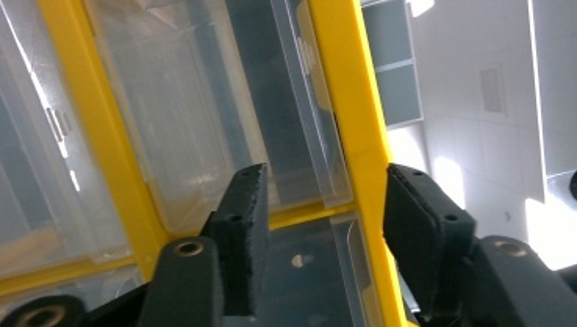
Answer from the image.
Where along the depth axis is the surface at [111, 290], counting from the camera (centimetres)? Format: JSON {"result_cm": 14.6}
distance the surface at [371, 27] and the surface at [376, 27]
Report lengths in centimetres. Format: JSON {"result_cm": 2.7}
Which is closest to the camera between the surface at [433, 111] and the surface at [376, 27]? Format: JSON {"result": "surface at [376, 27]"}
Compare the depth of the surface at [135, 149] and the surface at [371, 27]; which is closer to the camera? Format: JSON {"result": "surface at [135, 149]"}
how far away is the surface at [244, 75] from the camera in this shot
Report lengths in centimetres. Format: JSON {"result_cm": 13.3}
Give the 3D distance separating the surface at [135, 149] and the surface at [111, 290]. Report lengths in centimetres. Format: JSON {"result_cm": 6.2}
